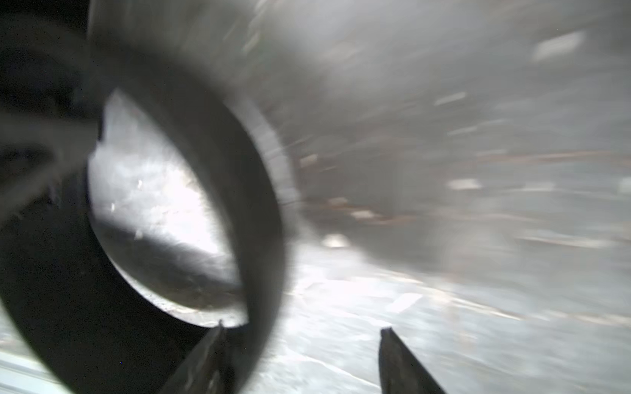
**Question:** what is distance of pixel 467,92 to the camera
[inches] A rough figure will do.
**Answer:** roughly 4 in

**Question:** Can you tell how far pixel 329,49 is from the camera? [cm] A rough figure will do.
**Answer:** roughly 9 cm

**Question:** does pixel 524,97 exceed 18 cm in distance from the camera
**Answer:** no

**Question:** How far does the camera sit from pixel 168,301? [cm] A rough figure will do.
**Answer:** roughly 14 cm

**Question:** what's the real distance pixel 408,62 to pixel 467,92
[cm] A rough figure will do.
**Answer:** roughly 2 cm

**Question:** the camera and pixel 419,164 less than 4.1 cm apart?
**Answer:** no

